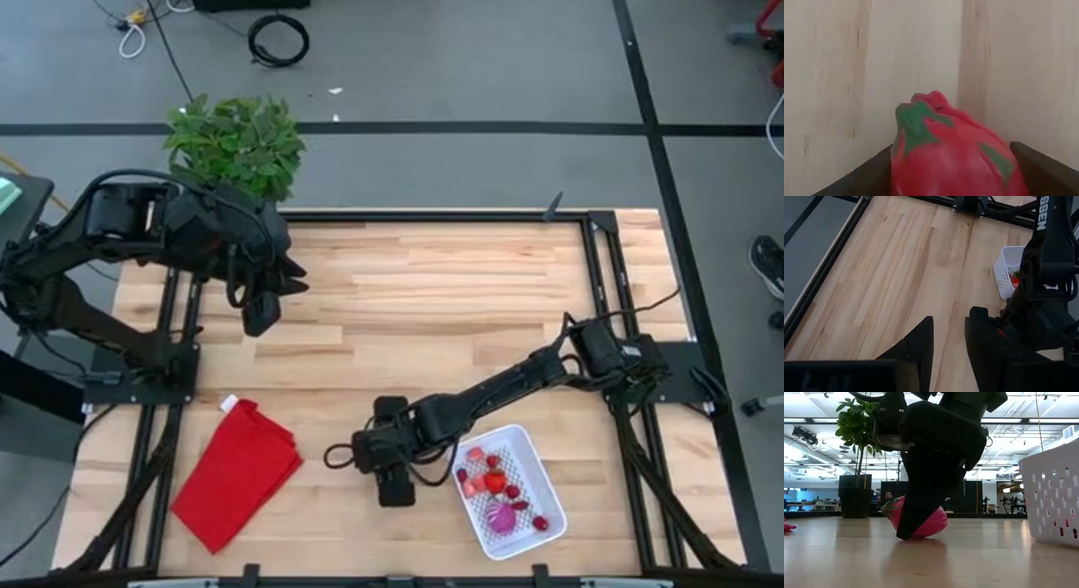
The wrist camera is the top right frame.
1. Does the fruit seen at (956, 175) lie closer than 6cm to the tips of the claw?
Yep.
